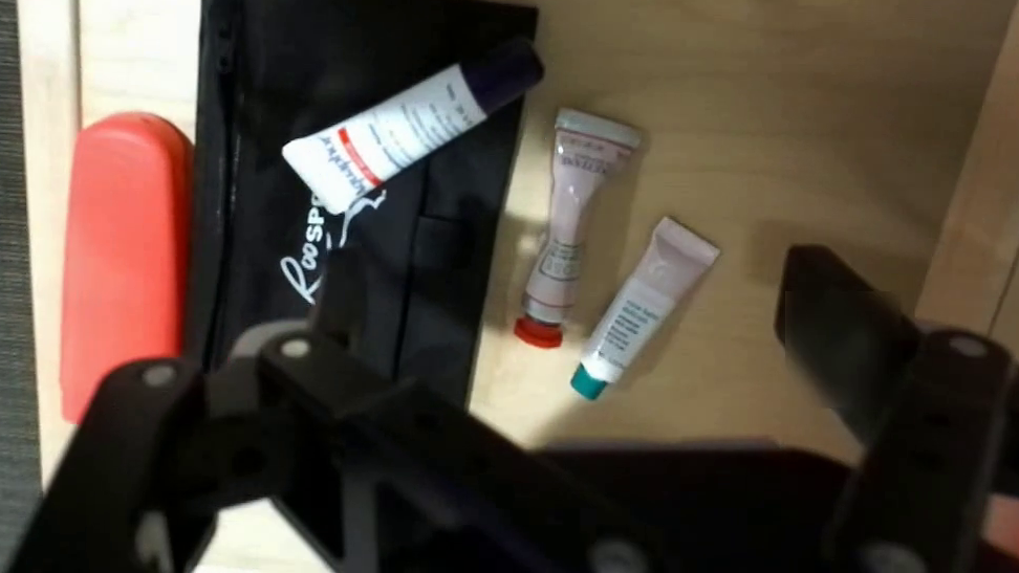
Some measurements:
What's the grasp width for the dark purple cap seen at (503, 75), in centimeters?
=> About 2.1 centimeters
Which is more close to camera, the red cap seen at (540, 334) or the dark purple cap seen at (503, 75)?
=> The dark purple cap
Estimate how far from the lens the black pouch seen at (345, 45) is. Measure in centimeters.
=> About 23.3 centimeters
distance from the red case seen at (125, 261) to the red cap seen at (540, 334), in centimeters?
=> About 14.1 centimeters
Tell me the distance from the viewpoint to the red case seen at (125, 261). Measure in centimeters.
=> About 25.6 centimeters
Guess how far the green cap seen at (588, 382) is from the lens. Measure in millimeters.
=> About 268 millimeters
